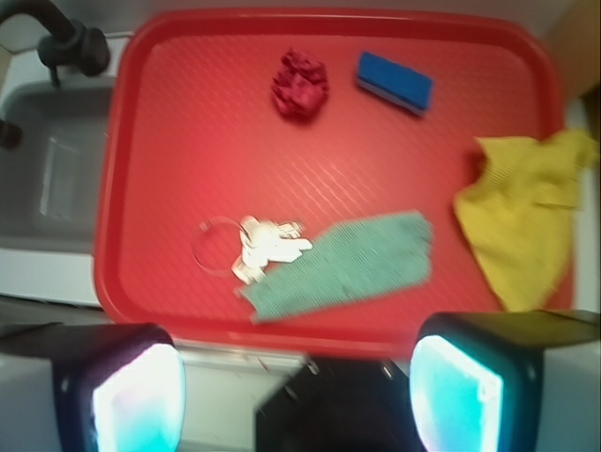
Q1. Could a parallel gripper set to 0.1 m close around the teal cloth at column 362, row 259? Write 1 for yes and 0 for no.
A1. 1

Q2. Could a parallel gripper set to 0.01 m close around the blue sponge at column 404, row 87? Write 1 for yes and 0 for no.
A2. 0

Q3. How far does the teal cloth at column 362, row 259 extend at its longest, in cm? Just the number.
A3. 18.0

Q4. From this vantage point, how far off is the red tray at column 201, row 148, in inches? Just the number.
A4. 12.2

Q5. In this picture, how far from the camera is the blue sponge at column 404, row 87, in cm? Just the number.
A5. 28.6

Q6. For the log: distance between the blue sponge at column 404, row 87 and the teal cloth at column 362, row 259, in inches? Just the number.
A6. 6.6

